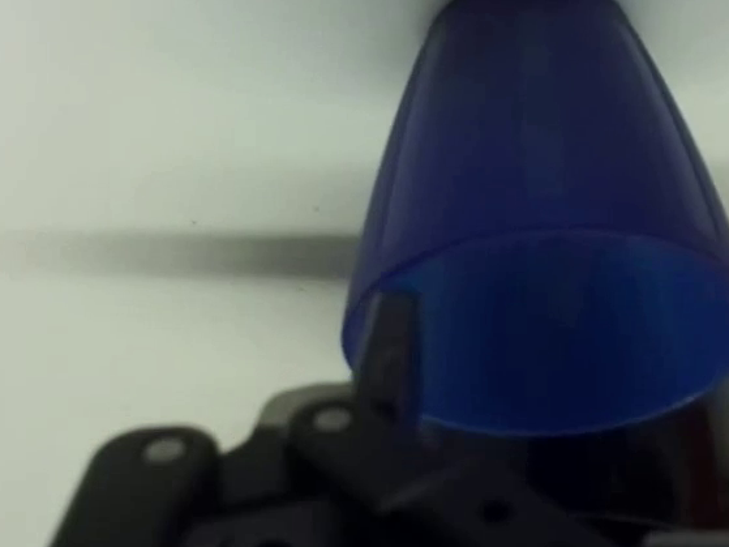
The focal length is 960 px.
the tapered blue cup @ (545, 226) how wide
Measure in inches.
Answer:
around 2.7 in
